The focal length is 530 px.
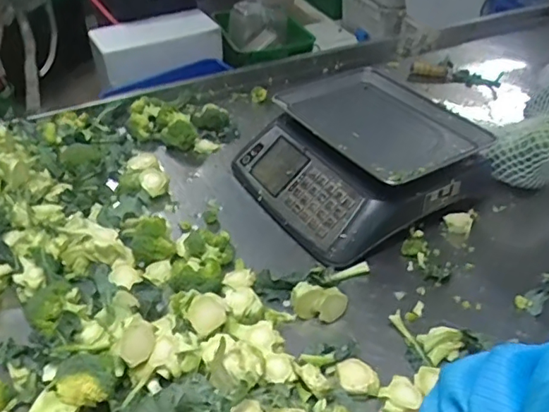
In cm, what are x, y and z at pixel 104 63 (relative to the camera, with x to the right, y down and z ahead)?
(-68.0, -57.2, 213.3)

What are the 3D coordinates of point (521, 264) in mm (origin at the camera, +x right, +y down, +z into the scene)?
(389, 92, 837)

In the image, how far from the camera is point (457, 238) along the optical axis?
33.00 inches

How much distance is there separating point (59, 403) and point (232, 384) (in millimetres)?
185

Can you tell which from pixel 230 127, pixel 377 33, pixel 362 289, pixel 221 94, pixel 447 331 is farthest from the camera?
pixel 377 33

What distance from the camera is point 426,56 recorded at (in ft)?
4.015

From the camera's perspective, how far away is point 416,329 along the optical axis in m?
0.697

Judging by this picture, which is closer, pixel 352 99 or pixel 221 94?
pixel 352 99

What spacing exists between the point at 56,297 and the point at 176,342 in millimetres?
185

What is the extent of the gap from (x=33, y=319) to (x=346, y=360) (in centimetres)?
39.0

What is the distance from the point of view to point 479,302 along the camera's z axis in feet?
2.420

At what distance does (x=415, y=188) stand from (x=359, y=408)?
32.9 centimetres

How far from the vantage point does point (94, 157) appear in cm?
92.4

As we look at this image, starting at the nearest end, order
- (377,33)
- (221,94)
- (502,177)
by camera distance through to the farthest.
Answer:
1. (502,177)
2. (221,94)
3. (377,33)

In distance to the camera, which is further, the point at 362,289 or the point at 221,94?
the point at 221,94

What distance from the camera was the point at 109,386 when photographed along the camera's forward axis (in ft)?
1.888

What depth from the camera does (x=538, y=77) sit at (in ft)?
3.704

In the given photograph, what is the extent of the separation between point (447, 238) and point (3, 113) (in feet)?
6.012

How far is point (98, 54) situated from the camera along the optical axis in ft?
6.993

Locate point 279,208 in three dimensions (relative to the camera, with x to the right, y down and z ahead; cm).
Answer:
(0.8, 0.4, 85.2)

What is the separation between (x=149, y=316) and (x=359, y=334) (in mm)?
272

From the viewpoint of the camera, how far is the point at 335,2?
271.7cm

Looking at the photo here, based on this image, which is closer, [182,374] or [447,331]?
[182,374]
